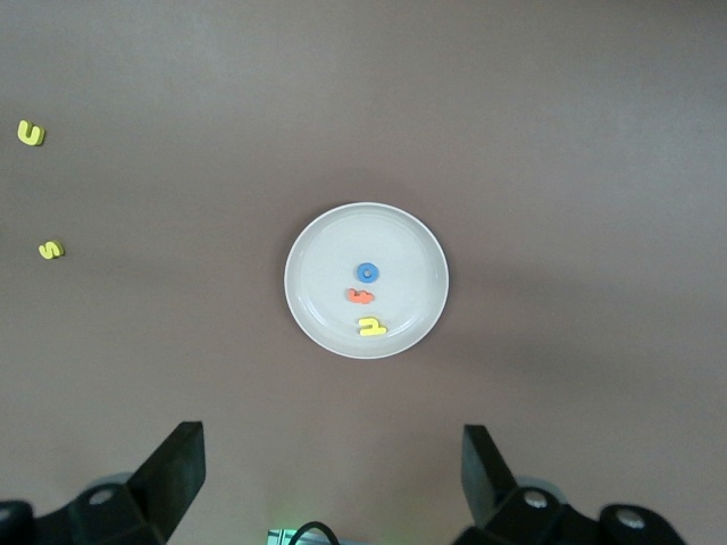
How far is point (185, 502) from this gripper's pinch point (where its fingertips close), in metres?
0.055

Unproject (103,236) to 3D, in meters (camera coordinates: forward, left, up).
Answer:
(0.549, 0.330, 0.047)

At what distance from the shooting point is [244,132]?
51.0 centimetres

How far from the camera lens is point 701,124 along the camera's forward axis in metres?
0.496

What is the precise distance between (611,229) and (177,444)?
545 millimetres

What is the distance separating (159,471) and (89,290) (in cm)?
54.7

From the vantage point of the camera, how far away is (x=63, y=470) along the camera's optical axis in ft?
2.114

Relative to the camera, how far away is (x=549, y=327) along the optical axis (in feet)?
1.858

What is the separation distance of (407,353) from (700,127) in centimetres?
43.4

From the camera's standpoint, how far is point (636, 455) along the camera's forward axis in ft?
2.012

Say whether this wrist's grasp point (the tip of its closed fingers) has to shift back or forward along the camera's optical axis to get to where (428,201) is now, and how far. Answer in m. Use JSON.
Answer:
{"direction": "forward", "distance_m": 0.363}

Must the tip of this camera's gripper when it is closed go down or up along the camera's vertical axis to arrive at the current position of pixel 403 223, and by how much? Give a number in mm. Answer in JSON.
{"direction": "up", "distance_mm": 120}

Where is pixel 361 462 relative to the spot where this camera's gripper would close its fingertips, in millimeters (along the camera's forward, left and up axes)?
(465, -4, -211)

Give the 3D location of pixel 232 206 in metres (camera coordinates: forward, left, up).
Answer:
(0.535, 0.163, 0.083)

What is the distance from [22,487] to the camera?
2.143 ft

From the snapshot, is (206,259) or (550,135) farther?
(206,259)

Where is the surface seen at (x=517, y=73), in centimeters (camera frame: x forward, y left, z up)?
(48.6, -16.8, 22.4)

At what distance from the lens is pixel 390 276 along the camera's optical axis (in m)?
0.549

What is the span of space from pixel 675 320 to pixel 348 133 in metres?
0.477

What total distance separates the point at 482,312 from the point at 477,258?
0.073 metres

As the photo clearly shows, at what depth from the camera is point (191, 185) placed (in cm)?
52.9

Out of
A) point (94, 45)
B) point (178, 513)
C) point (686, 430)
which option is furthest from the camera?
point (686, 430)

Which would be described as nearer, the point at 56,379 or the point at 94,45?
the point at 94,45

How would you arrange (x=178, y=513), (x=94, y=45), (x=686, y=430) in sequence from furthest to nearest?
(x=686, y=430) → (x=94, y=45) → (x=178, y=513)

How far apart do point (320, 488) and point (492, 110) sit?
56.2 cm

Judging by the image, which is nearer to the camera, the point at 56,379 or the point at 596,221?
the point at 596,221

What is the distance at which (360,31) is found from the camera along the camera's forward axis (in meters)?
0.478
